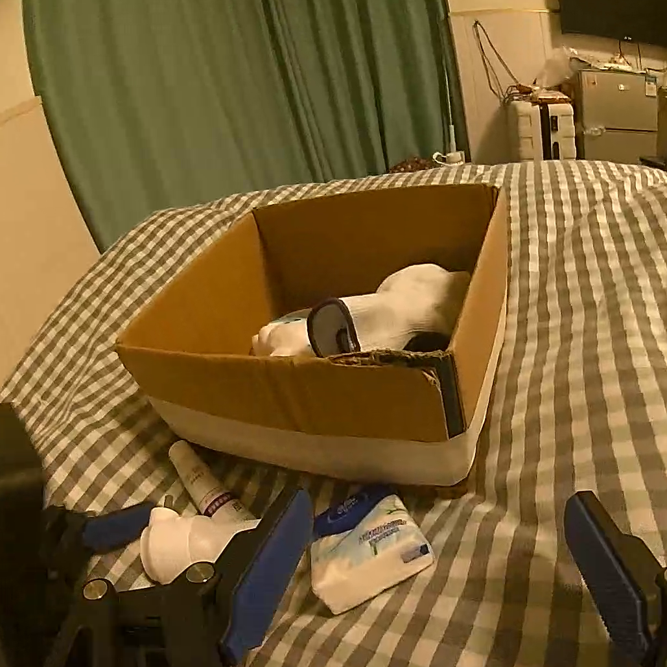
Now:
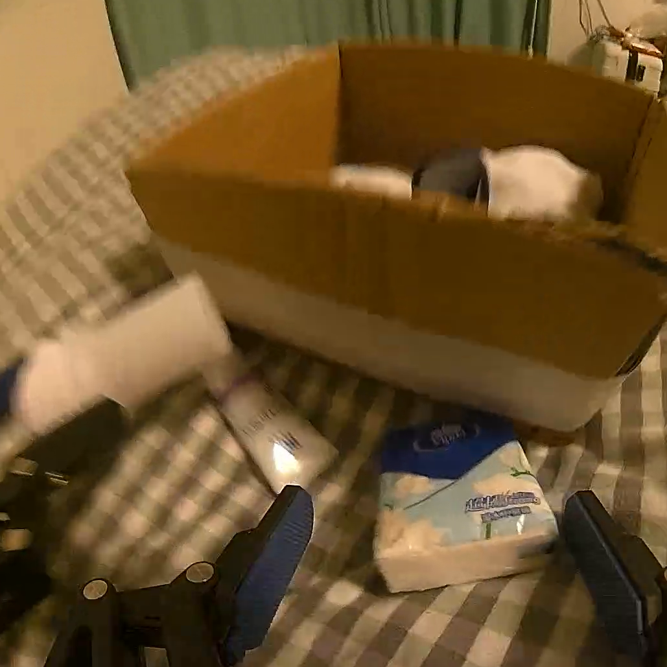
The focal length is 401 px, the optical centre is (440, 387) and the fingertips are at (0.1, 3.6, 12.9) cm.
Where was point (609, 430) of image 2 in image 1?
[489, 478]
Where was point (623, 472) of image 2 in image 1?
[494, 508]
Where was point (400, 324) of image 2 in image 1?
[306, 434]
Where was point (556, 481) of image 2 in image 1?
[448, 520]
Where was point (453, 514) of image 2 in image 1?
[353, 547]
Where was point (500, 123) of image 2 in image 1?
[385, 248]
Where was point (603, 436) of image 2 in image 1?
[486, 483]
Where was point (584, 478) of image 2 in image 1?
[465, 517]
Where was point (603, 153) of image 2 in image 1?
[468, 251]
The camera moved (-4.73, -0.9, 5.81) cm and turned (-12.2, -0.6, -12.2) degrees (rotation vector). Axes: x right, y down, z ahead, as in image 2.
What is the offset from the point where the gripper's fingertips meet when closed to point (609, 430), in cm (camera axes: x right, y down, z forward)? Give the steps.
In image 1: (489, 478)
Lens distortion: too large to triangulate
Estimated depth ~ 15.2 cm
Right of the camera ~ 6.9 cm
Down from the camera ~ 1.7 cm
Offset = (right, down, depth) - fingertips = (6.9, 1.7, 15.2) - (0.1, 3.6, 12.9) = (6.8, -1.9, 2.3) cm
Between the fingers? no
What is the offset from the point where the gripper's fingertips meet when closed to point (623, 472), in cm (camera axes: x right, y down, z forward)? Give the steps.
In image 1: (494, 508)
Lens distortion: too large to triangulate
Estimated depth ~ 12.4 cm
Right of the camera ~ 6.2 cm
Down from the camera ~ 2.9 cm
Offset = (right, down, depth) - fingertips = (6.2, 2.9, 12.4) - (0.1, 3.6, 12.9) = (6.1, -0.7, -0.5) cm
Between the fingers? no
